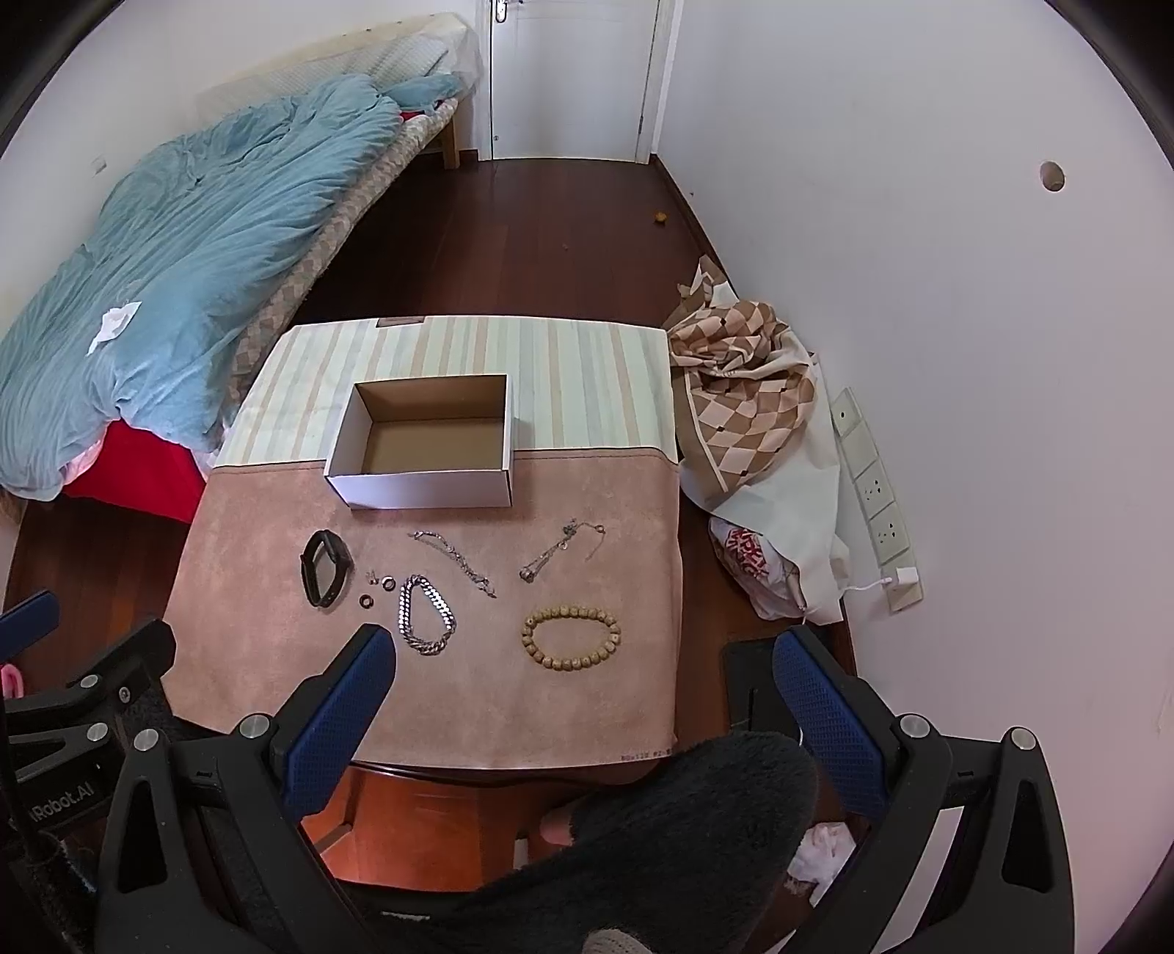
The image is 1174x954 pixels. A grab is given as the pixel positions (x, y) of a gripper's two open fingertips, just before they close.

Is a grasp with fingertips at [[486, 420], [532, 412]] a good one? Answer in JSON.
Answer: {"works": true}

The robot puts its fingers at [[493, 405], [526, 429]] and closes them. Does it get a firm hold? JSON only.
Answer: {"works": false, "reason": "off_balance"}

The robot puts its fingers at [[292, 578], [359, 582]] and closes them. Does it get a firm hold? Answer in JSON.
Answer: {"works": true}

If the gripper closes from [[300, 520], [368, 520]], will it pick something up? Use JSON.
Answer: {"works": false, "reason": "misses"}

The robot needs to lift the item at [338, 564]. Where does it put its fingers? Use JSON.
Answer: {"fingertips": [[296, 569], [355, 575]]}

